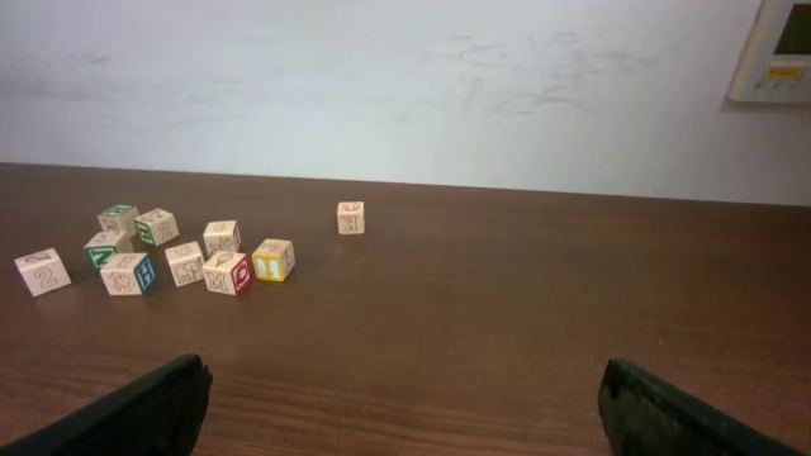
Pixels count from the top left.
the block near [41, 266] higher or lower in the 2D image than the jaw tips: higher
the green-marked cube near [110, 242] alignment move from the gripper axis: left: 12.0 inches, down: 4.7 inches
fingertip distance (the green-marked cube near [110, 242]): 17.6 inches
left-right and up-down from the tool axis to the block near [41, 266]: left: 13.5 inches, down: 4.9 inches
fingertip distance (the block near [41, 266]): 17.6 inches
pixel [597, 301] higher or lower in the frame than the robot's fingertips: higher
